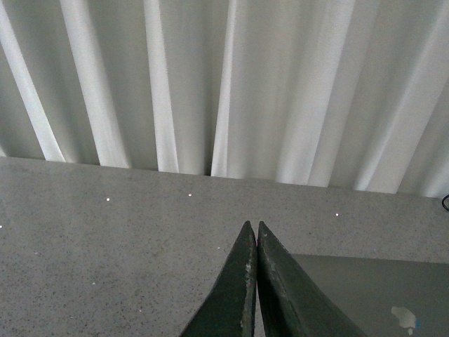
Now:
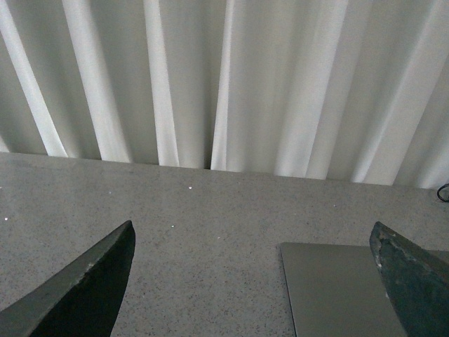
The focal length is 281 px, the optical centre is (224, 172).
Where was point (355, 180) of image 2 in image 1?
[358, 187]
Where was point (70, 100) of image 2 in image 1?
[68, 104]
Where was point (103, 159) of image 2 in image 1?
[101, 165]
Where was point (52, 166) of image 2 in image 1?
[49, 171]
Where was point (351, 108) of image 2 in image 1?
[354, 115]
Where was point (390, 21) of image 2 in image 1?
[396, 27]
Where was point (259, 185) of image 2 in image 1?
[261, 193]
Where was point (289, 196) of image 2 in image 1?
[291, 205]
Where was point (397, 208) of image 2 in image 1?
[401, 218]
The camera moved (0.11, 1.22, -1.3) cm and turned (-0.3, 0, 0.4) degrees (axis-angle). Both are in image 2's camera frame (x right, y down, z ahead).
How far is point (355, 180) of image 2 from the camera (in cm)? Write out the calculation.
Match in image 1: (358, 187)
Lens distortion: small
Corrected for the turn = (358, 187) rotated by (0.3, 0, -0.4) degrees = (358, 185)
Shift in y = 185 − 180 = 5 px, too small to triangulate
Estimated depth ≈ 67.2 cm
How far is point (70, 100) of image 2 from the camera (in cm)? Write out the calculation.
Match in image 1: (68, 104)
Lens distortion: small
Corrected for the turn = (68, 104) rotated by (0.3, 0, -0.4) degrees = (67, 104)
Shift in y = 104 − 100 = 4 px, too small to triangulate
Estimated depth ≈ 64.1 cm
